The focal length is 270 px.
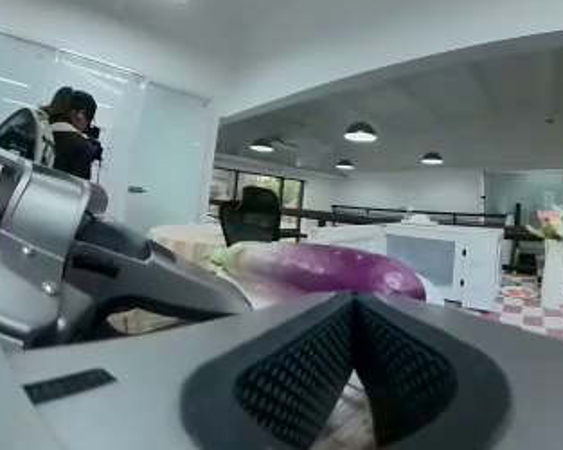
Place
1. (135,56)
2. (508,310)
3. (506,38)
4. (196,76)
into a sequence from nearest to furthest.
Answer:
1. (508,310)
2. (506,38)
3. (135,56)
4. (196,76)

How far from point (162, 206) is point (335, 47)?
2.90 meters

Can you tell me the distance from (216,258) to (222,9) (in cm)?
419.4

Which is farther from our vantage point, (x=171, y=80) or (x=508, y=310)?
(x=171, y=80)

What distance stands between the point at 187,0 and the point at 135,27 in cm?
76.7

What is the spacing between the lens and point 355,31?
199.9 cm

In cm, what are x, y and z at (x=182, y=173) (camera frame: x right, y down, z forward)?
(-135.8, -65.2, 373.5)

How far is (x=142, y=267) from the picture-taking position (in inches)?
5.34

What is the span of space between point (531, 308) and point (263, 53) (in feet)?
12.26

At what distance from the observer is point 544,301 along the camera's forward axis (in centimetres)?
69.3

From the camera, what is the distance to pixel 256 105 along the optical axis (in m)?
3.17

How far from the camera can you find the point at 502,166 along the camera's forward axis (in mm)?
4314

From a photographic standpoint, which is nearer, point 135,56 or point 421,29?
point 421,29

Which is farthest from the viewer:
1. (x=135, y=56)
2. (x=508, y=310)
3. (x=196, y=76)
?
(x=196, y=76)

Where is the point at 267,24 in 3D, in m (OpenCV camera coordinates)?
(-0.343, -2.657, 3.131)

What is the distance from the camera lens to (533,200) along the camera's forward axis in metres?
4.21

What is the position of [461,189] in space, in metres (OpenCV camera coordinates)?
(3.814, -0.633, 4.960)

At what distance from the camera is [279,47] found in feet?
9.54

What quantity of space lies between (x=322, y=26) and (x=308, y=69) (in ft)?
1.69

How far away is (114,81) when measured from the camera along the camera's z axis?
2.97m

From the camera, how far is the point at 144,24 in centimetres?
290.1

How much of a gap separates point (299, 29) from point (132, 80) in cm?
216.1

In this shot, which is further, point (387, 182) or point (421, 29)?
point (387, 182)
